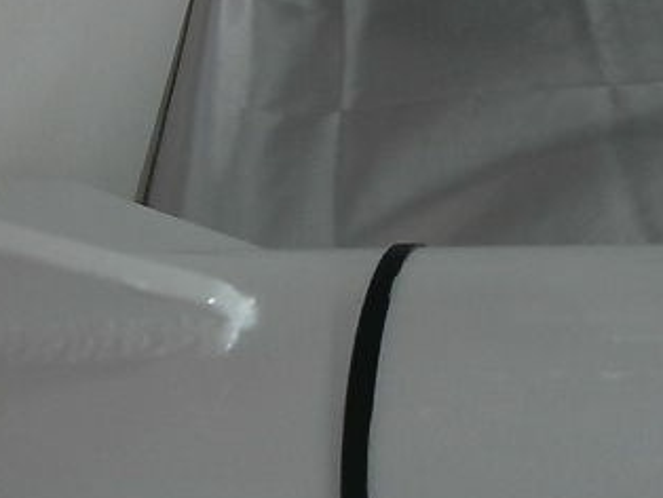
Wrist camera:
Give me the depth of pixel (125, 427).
26.1 cm
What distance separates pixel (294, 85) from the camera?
65.6 cm
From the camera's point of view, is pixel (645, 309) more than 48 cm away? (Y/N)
N
